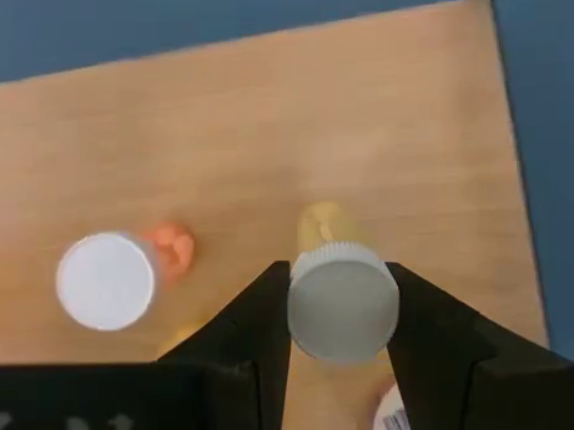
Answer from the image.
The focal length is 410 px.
> Judging by the image, how wide do you think the white cap seen at (x=106, y=273) is? Measure in centimetres. A rough figure will do. Leave out the unit.
3
> Tell me the distance from the viewpoint to the white cap seen at (x=106, y=273). Measure in centimetres. A rough figure will do. Leave out the unit.
11
